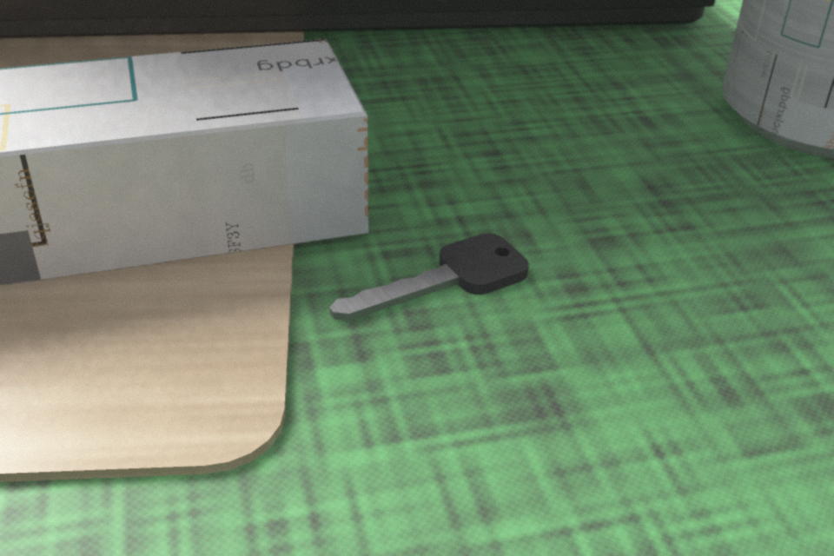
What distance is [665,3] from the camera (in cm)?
36.4

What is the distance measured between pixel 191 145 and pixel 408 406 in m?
0.079

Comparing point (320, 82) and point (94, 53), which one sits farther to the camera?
point (94, 53)

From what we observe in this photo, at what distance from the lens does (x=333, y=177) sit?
23.7cm

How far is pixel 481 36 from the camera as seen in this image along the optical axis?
1.195ft

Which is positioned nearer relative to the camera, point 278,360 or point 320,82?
point 278,360

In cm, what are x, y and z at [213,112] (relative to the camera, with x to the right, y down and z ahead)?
(-4.9, -4.0, 22.7)

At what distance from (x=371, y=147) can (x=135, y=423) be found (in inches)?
5.07

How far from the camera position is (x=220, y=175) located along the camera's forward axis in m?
0.228

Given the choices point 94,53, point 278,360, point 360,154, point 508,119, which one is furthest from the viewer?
point 94,53

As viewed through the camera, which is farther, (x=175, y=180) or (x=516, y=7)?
(x=516, y=7)

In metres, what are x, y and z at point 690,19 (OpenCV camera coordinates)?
(0.106, -0.101, 0.371)

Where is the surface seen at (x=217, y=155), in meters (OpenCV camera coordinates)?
(-0.047, -0.029, 0.225)

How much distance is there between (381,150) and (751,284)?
115 millimetres

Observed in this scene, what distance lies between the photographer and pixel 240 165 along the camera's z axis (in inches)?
8.97

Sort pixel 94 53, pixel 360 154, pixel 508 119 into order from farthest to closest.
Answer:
1. pixel 94 53
2. pixel 508 119
3. pixel 360 154

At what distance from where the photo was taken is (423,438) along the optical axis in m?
0.196

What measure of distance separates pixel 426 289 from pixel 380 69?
0.430ft

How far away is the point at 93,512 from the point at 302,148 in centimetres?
9.7

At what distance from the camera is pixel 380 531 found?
177mm

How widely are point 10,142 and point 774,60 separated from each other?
21.4 cm

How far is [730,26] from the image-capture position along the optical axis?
379mm

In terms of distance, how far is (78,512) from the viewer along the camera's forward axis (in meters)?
0.179
